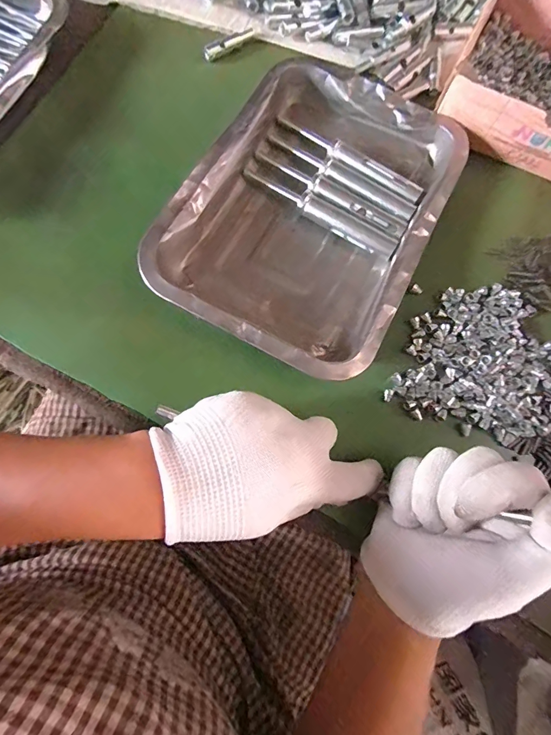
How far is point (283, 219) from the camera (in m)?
0.292
